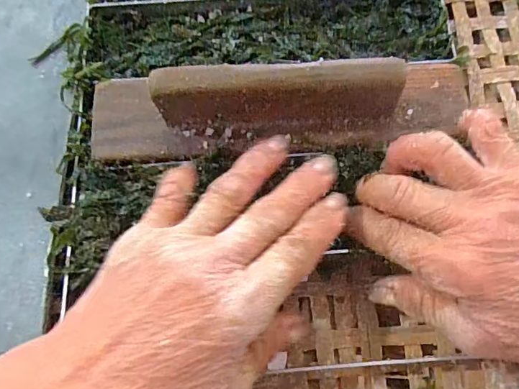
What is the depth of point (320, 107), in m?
0.220
